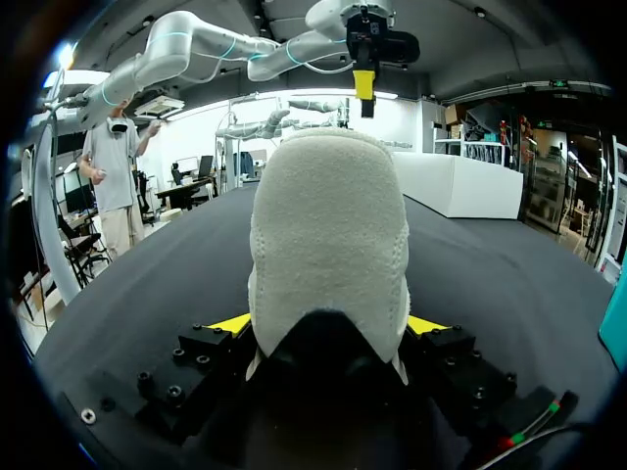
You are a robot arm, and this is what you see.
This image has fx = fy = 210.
Measured from the camera, the closer of the spot at pixel 242,250 and the spot at pixel 288,240 is the spot at pixel 288,240.
The estimated depth of the spot at pixel 289,353 from the camera is 6.8 cm.
The spot at pixel 315,76 sits 351.6 cm from the camera.
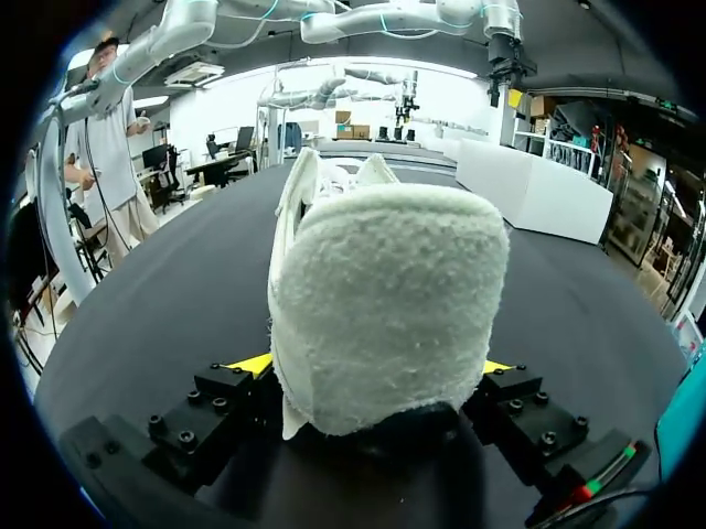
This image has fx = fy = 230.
Measured from the camera, the closer of the spot at pixel 196,256 and the spot at pixel 245,110 is the spot at pixel 196,256.
The estimated depth of the spot at pixel 479,371 from the camera is 6.3 cm.
The spot at pixel 502,317 sits 17.4 cm from the camera.
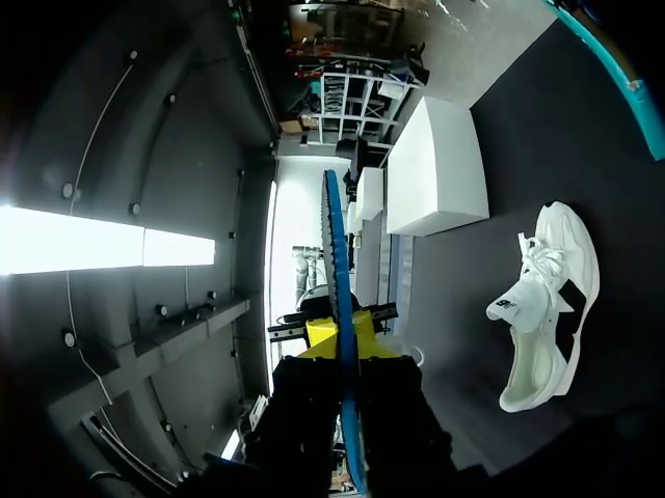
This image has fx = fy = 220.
Measured from the camera, the closer of the spot at pixel 435,383 and the spot at pixel 276,200 is the spot at pixel 435,383.
The estimated depth of the spot at pixel 272,183 from the camera is 451.2 cm.
The spot at pixel 203,296 sits 326.2 cm from the camera.
